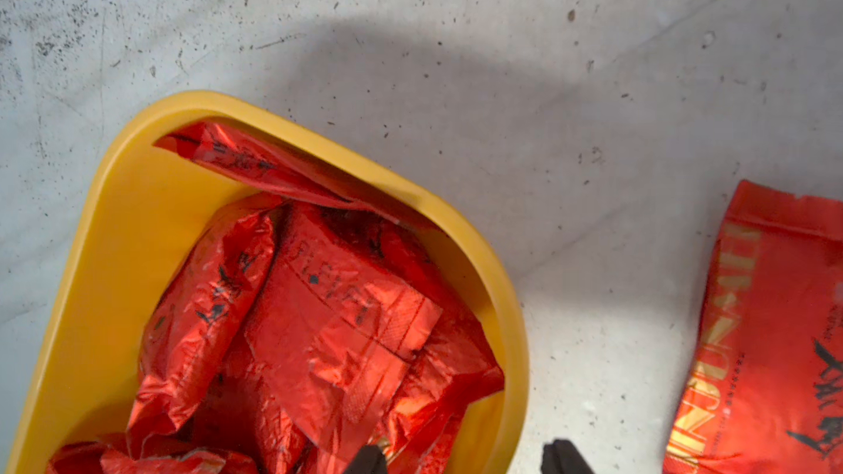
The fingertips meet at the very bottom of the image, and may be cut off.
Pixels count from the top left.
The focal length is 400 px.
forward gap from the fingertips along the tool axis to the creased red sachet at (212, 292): 0.050 m.
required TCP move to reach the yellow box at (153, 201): Left by 0.120 m, up by 0.032 m and forward by 0.079 m.
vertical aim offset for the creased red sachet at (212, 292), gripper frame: Up by 0.013 m.
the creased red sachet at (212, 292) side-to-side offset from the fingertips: Left by 0.086 m.
